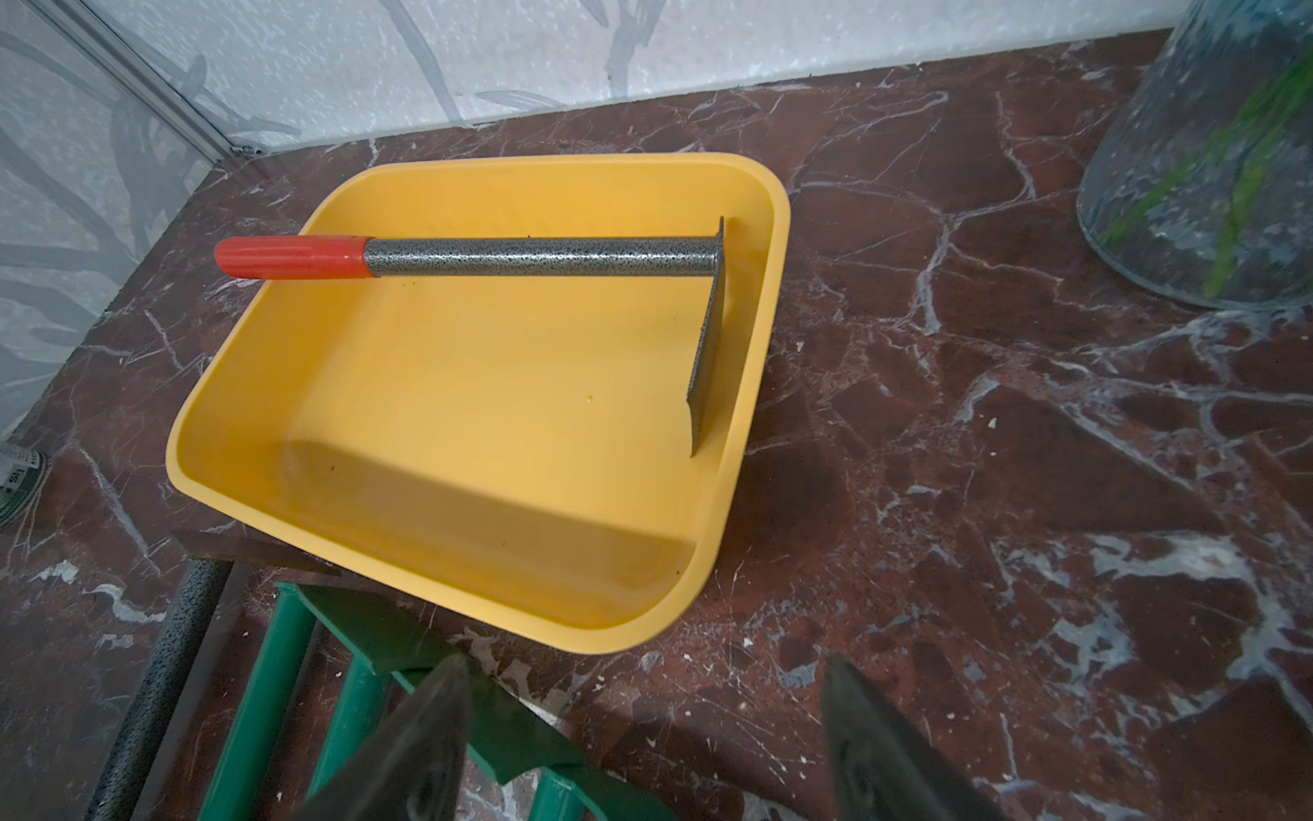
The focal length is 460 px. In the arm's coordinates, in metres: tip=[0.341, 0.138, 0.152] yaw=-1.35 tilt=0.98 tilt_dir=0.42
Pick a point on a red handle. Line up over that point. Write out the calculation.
Red handle: at (253, 258)
Where the gripper would land: (729, 678)
Offset right in the picture ≈ -0.283 m
Offset up in the picture ≈ 0.224 m
Picture right, in the arm's axes = (cos(yaw), sin(yaw)) = (cos(-1.35), sin(-1.35)) = (0.219, -0.976)
Picture up, in the arm's axes = (-sin(yaw), cos(yaw)) = (0.976, 0.219)
Move = offset right · picture right + offset up · picture up = -0.283 · (0.219, -0.976) + 0.224 · (0.976, 0.219) = (0.157, 0.325) m
Target = tip + move = (0.341, 0.138) + (0.157, 0.325) = (0.498, 0.463) m
Length of the move = √(0.157² + 0.325²) = 0.361 m
Lined up before moving (within 0.02 m)? 0.361 ≥ 0.02, so no
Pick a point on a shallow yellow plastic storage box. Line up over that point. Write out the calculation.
Shallow yellow plastic storage box: at (444, 429)
Where the gripper would land: (729, 678)
Offset right in the picture ≈ -0.185 m
Offset up in the picture ≈ 0.140 m
Picture right, in the arm's axes = (cos(yaw), sin(yaw)) = (cos(-1.35), sin(-1.35)) = (0.219, -0.976)
Picture up, in the arm's axes = (-sin(yaw), cos(yaw)) = (0.976, 0.219)
Move = offset right · picture right + offset up · picture up = -0.185 · (0.219, -0.976) + 0.140 · (0.976, 0.219) = (0.096, 0.211) m
Target = tip + move = (0.341, 0.138) + (0.096, 0.211) = (0.437, 0.349) m
Length of the move = √(0.096² + 0.211²) = 0.232 m
Lined up before moving (within 0.02 m)? 0.232 ≥ 0.02, so no
